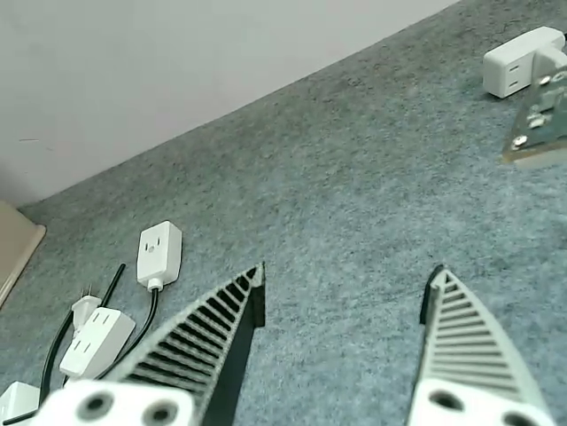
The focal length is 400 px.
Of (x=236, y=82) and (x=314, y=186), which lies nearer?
(x=314, y=186)

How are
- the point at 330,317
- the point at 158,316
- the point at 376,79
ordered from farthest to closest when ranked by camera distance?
the point at 376,79 → the point at 158,316 → the point at 330,317

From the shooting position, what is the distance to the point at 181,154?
1.407ft

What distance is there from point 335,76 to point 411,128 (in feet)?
0.435

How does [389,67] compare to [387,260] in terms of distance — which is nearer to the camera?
[387,260]

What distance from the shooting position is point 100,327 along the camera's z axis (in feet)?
0.912

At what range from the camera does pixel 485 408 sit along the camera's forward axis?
73 millimetres

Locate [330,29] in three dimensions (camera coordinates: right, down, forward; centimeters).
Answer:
(5.8, -18.7, 42.3)

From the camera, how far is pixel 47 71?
0.432 meters

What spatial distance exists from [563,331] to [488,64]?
18.9cm

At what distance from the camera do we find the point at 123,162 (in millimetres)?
476

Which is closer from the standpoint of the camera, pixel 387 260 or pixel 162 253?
pixel 387 260

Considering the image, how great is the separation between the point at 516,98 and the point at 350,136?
0.387ft

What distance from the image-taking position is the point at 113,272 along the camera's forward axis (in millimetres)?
343

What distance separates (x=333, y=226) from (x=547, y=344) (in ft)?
0.438

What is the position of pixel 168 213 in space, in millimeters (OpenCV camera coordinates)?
(-97, 4, 364)

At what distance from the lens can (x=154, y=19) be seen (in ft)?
1.327

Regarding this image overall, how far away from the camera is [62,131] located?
48.4 cm

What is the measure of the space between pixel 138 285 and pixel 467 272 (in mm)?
236

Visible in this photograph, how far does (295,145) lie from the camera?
353 millimetres

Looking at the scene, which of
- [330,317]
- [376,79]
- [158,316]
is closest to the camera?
[330,317]

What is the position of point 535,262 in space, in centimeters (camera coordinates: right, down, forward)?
(12.8, 2.6, 19.9)

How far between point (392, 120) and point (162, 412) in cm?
29.3
